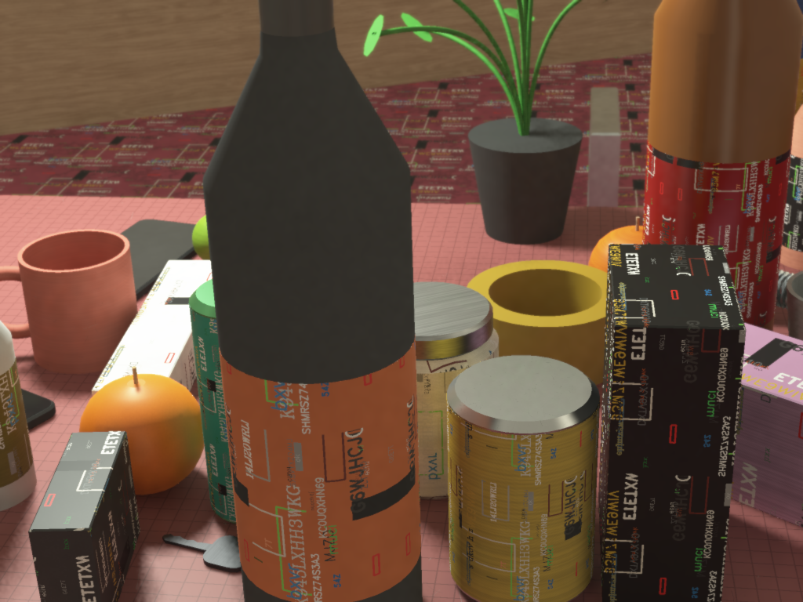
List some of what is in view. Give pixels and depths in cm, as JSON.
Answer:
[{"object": "key", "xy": [214, 552], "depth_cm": 70.1}]

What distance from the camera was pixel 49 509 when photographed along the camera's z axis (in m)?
0.632

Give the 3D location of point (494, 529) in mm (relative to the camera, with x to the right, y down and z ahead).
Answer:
(45, 110, 630)

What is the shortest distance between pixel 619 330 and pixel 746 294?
261 mm

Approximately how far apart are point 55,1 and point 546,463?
332.1 centimetres

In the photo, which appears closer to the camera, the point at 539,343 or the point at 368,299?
the point at 368,299

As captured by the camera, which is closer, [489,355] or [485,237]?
[489,355]

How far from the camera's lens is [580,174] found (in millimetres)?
3293

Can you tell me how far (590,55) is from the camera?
13.995ft

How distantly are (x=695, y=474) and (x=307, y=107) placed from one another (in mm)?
256

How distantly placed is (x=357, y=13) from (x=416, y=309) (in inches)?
131.19

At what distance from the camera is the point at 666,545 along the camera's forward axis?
2.085 feet

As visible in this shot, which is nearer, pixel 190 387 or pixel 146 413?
pixel 146 413

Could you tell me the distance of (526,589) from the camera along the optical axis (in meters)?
0.641

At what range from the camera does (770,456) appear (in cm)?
70.8

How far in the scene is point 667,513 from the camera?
2.059ft

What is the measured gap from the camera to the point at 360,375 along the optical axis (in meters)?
0.554

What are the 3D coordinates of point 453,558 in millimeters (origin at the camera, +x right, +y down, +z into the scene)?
(26, 130, 664)
